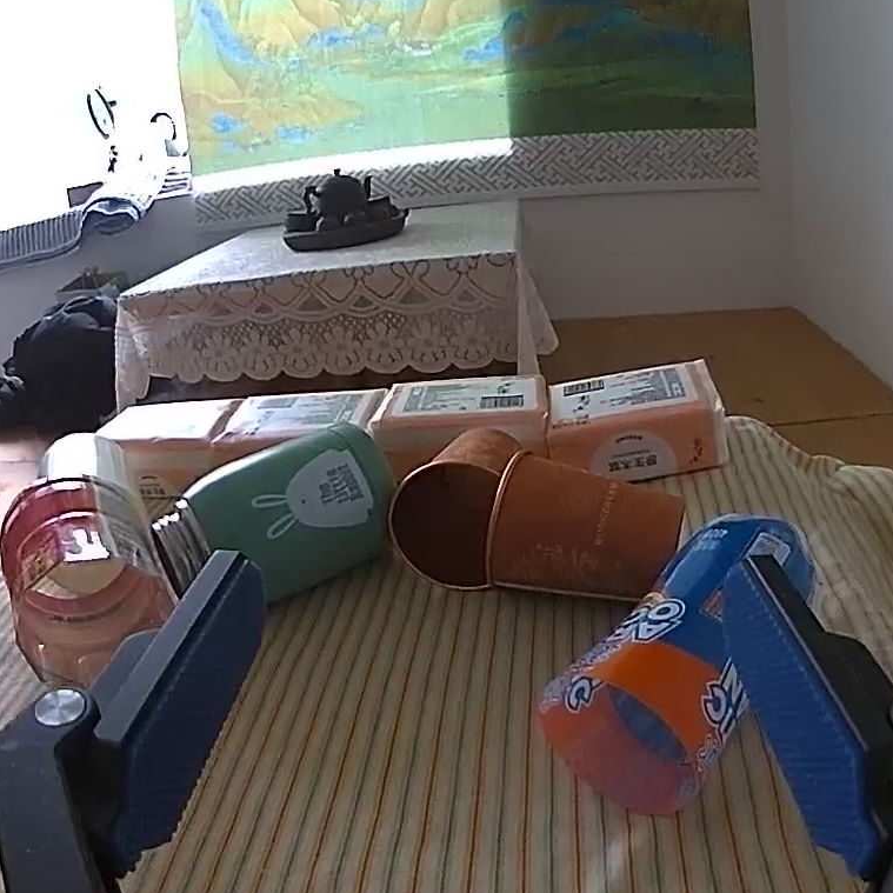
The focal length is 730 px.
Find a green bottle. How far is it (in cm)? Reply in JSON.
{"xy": [307, 506], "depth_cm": 34.1}
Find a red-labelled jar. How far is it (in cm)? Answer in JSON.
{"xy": [85, 574], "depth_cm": 26.9}
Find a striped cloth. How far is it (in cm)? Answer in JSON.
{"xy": [385, 888], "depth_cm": 19.9}
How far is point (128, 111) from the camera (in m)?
2.343
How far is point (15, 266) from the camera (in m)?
1.814
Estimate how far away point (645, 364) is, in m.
1.517
